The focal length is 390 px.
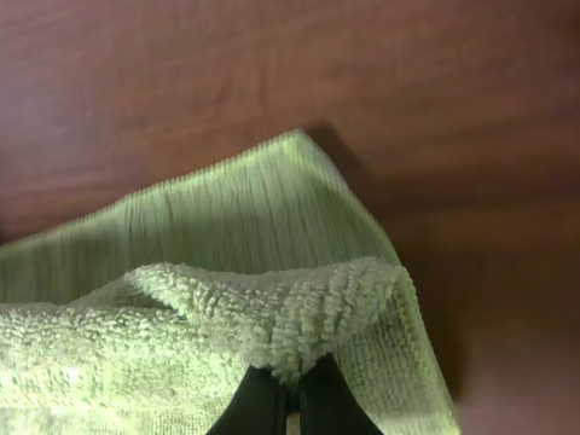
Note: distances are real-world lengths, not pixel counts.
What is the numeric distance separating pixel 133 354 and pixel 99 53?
0.19 meters

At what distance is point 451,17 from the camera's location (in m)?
0.17

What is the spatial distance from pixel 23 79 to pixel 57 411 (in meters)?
0.22

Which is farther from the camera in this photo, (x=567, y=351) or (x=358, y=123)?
(x=358, y=123)

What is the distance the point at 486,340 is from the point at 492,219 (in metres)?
0.04

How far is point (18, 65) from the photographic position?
27.1 centimetres

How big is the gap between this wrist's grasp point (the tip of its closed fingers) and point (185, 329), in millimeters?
53

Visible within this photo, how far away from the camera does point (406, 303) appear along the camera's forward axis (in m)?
0.14

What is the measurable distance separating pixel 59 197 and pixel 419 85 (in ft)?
0.67

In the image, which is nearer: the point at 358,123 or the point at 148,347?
the point at 148,347

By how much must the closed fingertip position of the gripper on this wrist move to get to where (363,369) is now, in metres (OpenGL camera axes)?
(0.028, -0.021, -0.048)

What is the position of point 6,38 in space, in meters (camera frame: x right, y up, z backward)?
(-0.210, 0.133, -0.284)

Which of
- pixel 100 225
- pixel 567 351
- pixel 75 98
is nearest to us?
pixel 567 351

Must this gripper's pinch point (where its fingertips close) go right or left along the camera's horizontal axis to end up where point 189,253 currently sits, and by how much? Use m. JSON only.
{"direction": "left", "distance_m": 0.047}

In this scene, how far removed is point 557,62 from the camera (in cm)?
14.7

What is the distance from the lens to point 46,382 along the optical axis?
15.3cm

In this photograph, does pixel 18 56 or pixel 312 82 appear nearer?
pixel 312 82

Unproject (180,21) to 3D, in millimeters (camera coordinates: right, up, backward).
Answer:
(-63, 112, -222)

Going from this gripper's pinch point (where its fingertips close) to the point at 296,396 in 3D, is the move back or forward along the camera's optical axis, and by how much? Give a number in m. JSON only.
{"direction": "back", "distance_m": 0.029}

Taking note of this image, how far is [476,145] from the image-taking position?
15.1cm

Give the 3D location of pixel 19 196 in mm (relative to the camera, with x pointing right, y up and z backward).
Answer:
(-169, 13, -241)

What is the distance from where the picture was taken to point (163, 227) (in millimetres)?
195

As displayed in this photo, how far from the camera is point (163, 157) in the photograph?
20.5 cm

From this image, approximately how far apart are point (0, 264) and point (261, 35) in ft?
0.67

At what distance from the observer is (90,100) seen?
23.6 centimetres

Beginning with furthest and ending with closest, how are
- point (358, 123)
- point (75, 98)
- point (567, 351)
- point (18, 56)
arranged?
1. point (18, 56)
2. point (75, 98)
3. point (358, 123)
4. point (567, 351)
